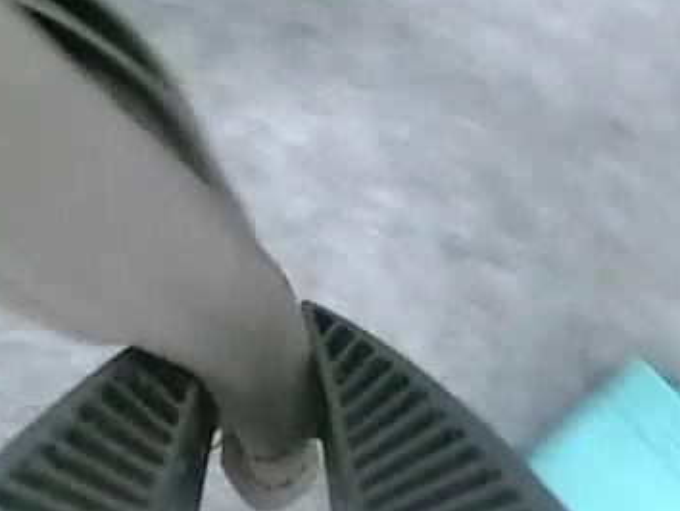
[INFO] the spot at pixel [189, 0] or the spot at pixel [617, 406] in front: the spot at pixel [189, 0]
[INFO] depth at the spot at pixel [604, 154]: 0.295 m
[INFO] depth to the spot at pixel [569, 300]: 0.305 m
